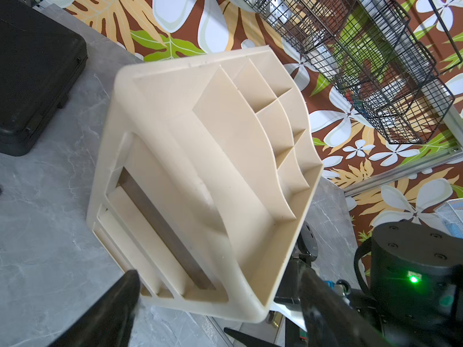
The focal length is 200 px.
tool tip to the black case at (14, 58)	40.4cm
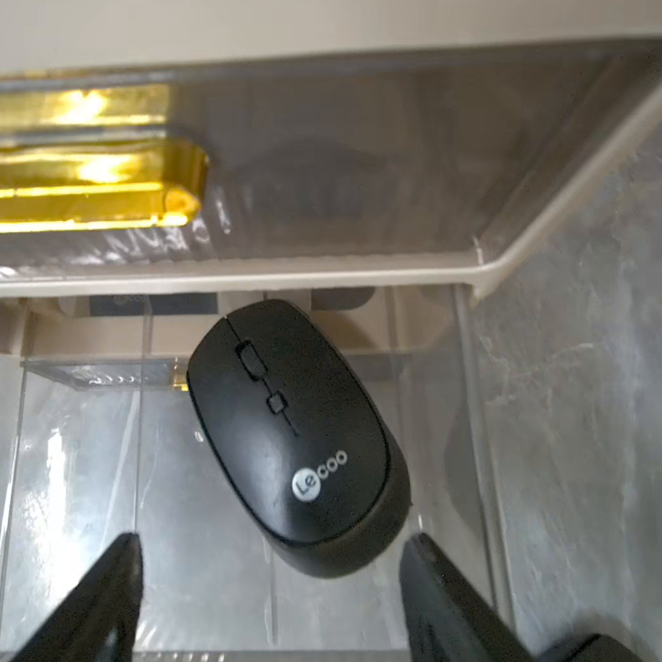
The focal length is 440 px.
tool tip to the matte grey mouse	5.8cm
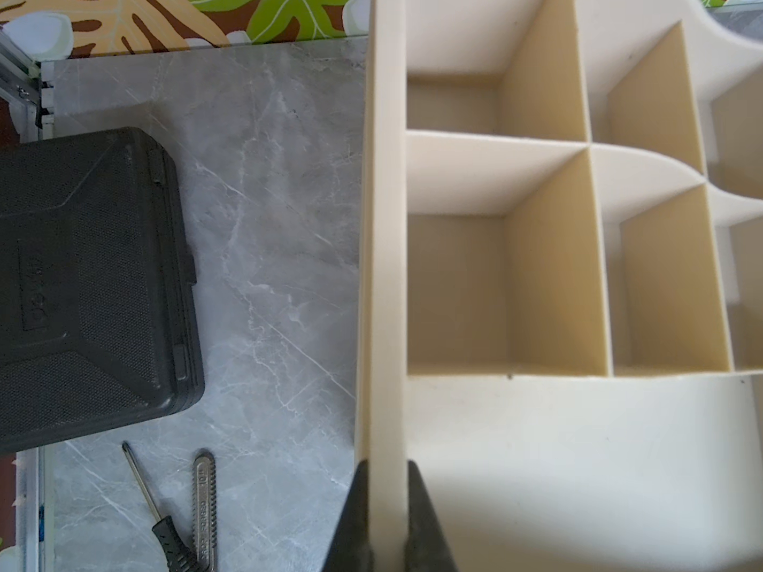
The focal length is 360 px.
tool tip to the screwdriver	30.9cm
